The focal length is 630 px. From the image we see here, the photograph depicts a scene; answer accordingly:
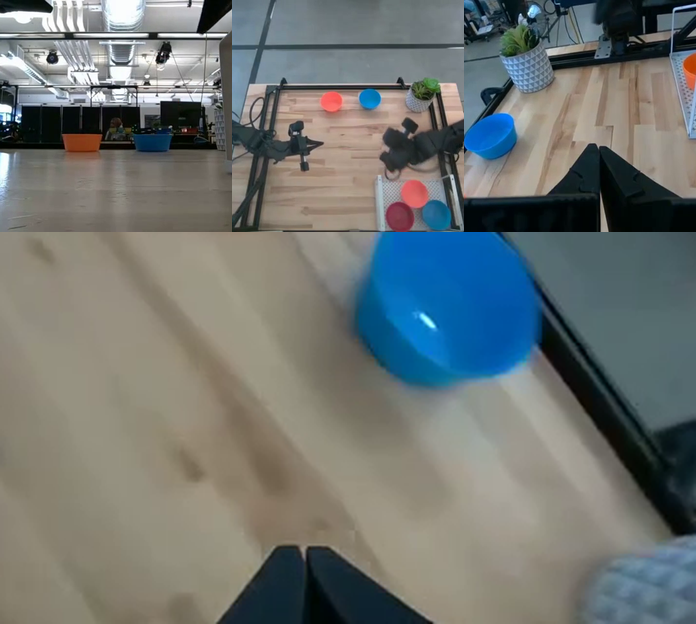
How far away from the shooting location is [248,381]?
370 mm

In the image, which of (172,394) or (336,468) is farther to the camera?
(336,468)

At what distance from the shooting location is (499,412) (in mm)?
453

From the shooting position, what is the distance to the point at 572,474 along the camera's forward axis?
46.4 cm

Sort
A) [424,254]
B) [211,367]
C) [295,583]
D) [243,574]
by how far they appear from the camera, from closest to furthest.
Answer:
[295,583]
[243,574]
[211,367]
[424,254]

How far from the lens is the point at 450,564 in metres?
0.392

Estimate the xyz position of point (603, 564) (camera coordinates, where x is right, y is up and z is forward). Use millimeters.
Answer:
(168, -92, 445)

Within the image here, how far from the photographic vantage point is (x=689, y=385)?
2.043 m

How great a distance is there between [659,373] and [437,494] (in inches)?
71.46

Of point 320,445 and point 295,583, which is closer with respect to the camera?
point 295,583

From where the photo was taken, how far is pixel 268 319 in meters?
0.391

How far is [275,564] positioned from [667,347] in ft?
7.208

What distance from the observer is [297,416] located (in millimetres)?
378

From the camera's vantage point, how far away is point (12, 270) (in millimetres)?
326

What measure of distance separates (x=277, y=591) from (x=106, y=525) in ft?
0.815

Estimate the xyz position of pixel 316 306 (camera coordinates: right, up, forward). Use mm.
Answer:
(-21, 76, 411)

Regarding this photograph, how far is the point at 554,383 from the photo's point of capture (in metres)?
0.487

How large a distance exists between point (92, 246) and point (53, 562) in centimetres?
18.1

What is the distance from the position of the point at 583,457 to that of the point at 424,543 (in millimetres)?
155

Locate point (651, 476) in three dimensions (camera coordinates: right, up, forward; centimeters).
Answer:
(21.4, -3.6, 48.4)

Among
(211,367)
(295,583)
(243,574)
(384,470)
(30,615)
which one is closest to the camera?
(295,583)

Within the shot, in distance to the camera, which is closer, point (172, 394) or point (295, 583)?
point (295, 583)
